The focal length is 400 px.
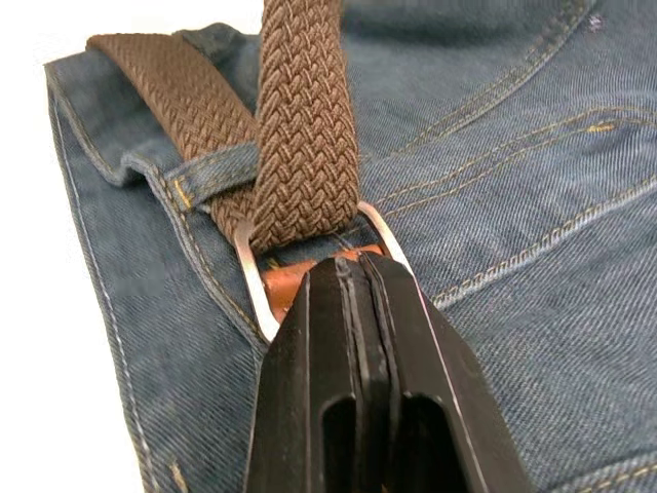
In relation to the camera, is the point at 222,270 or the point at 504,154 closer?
the point at 222,270

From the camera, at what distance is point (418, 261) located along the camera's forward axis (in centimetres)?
11.4

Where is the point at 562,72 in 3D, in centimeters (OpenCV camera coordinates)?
(10.6, -7.9, 18.1)

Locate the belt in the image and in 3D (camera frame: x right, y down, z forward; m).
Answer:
[303,155], at (-0.006, -0.022, 0.098)

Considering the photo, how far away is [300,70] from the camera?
9.7cm

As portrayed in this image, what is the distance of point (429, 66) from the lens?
0.204 metres

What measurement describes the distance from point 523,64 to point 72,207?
20.6 centimetres

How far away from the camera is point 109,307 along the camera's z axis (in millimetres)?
113

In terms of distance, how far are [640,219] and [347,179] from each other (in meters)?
0.089

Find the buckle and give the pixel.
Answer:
(309, 257)

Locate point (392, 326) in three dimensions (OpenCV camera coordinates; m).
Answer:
(0.010, 0.012, 0.063)

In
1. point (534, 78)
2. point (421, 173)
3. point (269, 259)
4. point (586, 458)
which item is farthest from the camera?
point (534, 78)

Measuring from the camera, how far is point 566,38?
7.44 inches

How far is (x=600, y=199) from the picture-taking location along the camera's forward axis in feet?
0.409

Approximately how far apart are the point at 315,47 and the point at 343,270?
58 mm

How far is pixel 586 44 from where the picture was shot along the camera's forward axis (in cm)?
18.6

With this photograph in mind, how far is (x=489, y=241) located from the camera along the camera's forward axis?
4.56 inches

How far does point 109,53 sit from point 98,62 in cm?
1.1

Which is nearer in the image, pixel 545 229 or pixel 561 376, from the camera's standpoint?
pixel 561 376
